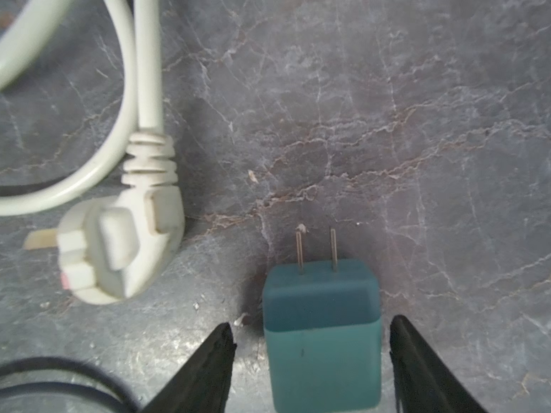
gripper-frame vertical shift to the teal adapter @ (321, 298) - 25 mm up
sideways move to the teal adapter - 4 mm to the right
